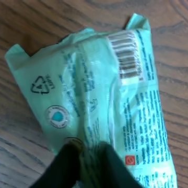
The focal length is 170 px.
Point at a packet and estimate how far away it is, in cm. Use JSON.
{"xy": [94, 99], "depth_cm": 8.0}
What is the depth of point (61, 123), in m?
0.083
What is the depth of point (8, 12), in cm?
9.9
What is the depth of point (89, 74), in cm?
8.0
